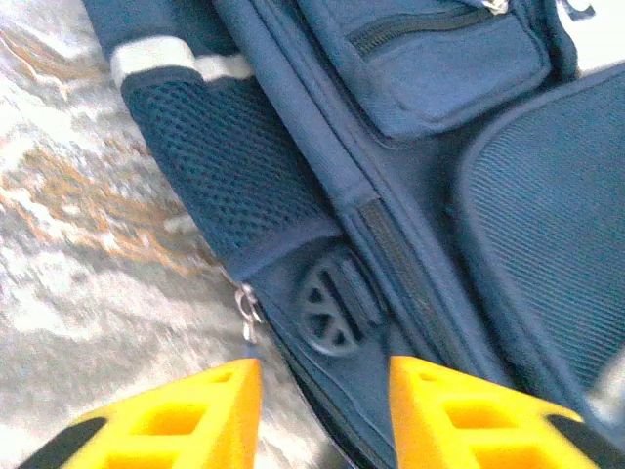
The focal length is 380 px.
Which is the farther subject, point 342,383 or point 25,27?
point 25,27

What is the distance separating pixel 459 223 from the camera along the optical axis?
13.4 centimetres

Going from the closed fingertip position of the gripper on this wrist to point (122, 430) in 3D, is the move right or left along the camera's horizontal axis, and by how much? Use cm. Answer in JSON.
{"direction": "left", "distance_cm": 3.2}

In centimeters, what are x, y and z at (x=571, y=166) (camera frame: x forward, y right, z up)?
(16.2, 10.8, 2.9)

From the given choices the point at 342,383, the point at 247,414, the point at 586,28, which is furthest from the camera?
the point at 586,28

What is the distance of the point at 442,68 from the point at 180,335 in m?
0.14

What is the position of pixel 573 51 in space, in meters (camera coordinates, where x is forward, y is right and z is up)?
(0.186, 0.126, 0.090)

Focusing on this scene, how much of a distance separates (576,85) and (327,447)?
19.6 centimetres

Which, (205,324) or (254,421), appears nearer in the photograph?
(254,421)

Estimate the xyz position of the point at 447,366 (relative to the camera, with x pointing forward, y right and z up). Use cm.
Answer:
(12.9, 4.4, -4.4)

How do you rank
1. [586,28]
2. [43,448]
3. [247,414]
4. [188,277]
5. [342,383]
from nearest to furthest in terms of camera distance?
[43,448]
[247,414]
[342,383]
[188,277]
[586,28]

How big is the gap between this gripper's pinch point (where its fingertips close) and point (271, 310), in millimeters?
34

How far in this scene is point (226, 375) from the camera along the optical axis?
0.264 feet

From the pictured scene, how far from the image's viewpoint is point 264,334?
5.99 inches

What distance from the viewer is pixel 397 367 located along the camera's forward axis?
0.273ft

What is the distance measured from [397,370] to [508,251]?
0.08 m

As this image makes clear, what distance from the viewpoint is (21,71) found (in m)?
0.14

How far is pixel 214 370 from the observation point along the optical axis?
83 millimetres

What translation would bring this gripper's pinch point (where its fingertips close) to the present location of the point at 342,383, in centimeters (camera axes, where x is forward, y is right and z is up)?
(2.9, 0.7, -1.2)

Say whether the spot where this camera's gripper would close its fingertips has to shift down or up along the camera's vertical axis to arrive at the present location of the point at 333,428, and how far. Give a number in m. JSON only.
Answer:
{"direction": "down", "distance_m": 0.032}

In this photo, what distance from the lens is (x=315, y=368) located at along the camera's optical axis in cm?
12.3

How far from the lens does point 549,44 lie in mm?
185

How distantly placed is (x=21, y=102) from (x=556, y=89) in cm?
22.4

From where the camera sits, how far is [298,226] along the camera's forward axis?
0.409ft

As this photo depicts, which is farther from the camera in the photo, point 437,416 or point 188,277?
point 188,277

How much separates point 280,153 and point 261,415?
97 millimetres

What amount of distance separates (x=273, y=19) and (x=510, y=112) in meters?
0.10
